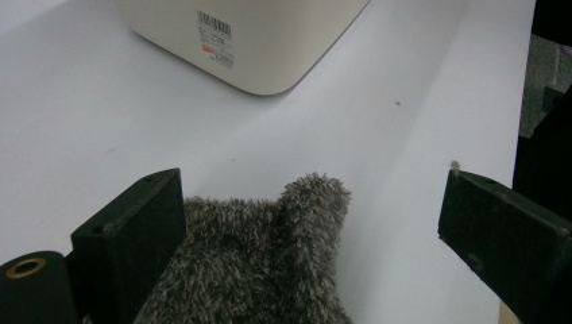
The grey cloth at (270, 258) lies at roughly 136 mm from the camera.
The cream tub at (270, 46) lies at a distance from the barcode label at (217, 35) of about 38 mm.
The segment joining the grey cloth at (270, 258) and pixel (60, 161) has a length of 157 mm.
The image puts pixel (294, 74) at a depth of 221 mm.
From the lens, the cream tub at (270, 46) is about 181 mm away.
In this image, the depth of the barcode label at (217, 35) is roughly 191 mm.
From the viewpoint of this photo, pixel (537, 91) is 1298 mm away.
